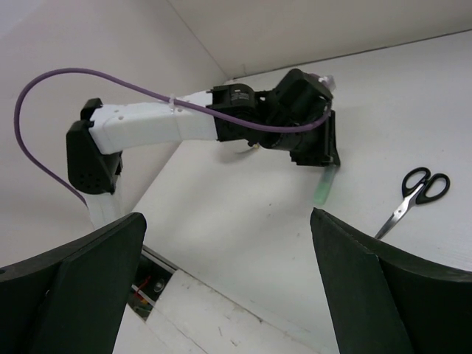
From this vantage point, how far off is the scissors @ 415,195? Use cm. Digits only. 45.1
how far left or right do the fingers have to go to be in line with the scissors @ 415,195
Use cm. 28.4 to the right
